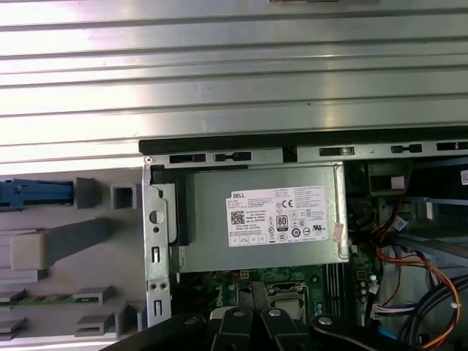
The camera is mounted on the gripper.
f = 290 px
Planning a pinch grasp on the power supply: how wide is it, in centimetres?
About 7.6 cm.

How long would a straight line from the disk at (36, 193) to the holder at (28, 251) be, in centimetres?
About 6.7 cm.

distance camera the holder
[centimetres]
About 23.1 cm.

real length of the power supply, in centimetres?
About 12.1 cm.

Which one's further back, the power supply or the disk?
The disk.

